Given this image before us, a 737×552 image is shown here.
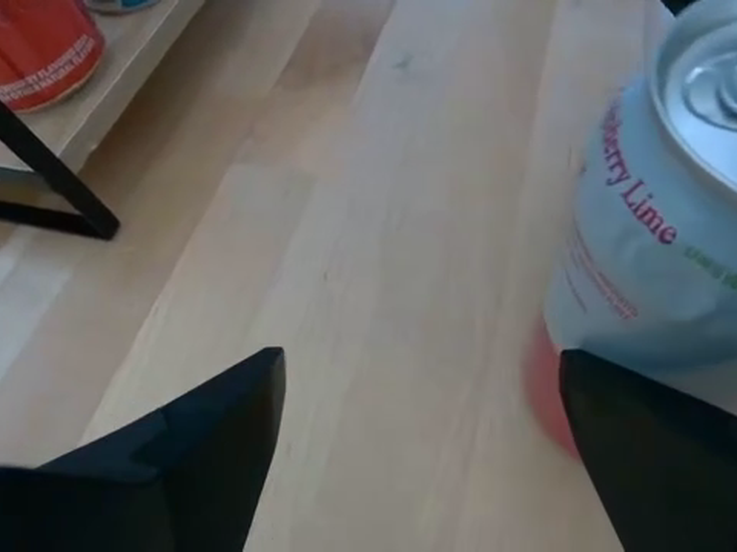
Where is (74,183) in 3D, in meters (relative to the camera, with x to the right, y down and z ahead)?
(-0.121, -0.038, 0.205)

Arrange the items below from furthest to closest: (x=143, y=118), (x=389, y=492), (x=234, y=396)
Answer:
(x=143, y=118), (x=389, y=492), (x=234, y=396)

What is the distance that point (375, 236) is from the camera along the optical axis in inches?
8.44

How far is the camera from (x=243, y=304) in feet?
0.68

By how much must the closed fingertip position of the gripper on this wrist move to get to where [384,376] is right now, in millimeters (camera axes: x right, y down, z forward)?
(-6, 17, 73)

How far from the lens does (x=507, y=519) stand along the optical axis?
0.15 metres

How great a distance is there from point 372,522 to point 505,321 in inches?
3.34

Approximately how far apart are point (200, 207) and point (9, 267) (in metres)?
0.09

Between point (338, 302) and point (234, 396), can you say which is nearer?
point (234, 396)

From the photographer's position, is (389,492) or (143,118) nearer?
(389,492)

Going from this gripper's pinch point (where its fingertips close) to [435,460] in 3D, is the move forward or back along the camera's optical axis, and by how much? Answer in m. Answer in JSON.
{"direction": "forward", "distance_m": 0.055}

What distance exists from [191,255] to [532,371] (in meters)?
0.15

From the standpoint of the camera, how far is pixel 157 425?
0.07m

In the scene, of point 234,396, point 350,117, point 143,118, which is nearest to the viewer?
point 234,396

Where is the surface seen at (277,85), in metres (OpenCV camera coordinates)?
(-0.050, -0.105, 0.275)

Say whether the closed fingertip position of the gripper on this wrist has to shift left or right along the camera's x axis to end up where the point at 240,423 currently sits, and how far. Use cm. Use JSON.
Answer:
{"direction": "left", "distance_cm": 3.2}

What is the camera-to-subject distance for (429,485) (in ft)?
0.53

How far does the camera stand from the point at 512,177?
22.1 centimetres

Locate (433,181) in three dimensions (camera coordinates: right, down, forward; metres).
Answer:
(0.030, -0.043, 0.226)

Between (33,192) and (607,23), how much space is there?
31.0 cm

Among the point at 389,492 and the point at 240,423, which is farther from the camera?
the point at 389,492

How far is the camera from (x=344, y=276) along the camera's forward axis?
20.6 centimetres

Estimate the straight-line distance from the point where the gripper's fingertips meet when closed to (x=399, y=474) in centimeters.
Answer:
7.1

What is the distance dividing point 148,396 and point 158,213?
0.298 ft

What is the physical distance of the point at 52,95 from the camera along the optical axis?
0.20 m

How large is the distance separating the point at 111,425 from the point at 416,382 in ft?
0.38

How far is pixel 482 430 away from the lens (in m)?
0.17
